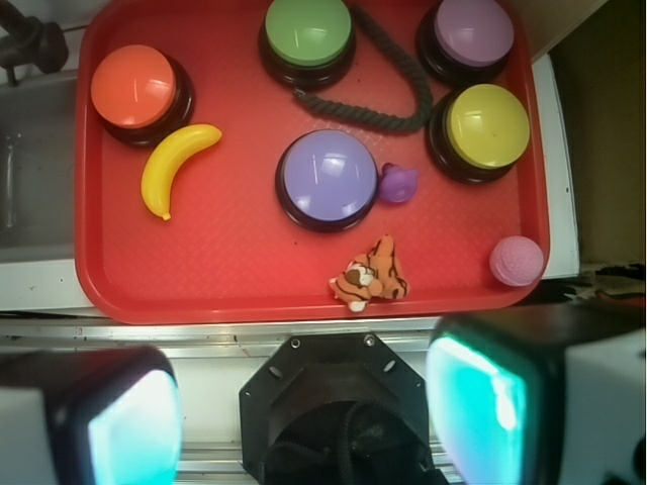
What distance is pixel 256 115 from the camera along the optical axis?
288 millimetres

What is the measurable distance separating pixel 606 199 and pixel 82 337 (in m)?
0.473

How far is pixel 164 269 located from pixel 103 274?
52 millimetres

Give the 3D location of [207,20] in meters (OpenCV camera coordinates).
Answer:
(-0.091, -0.207, 0.291)

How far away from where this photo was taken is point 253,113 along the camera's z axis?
0.288 meters

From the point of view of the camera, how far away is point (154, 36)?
289 mm

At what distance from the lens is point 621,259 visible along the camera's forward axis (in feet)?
0.867

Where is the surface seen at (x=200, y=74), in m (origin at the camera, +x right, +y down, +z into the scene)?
(-0.095, -0.154, 0.289)

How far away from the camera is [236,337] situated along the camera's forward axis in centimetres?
27.6

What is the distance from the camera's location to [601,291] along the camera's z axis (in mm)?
284

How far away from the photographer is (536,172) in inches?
10.82

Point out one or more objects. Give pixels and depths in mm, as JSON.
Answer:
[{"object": "lavender button", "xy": [329, 179], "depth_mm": 250}, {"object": "pink ball", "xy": [517, 262], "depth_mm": 258}]

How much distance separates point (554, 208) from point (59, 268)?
1.475 ft

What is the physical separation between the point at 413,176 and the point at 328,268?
0.333 feet

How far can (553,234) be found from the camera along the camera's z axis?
29.5 centimetres
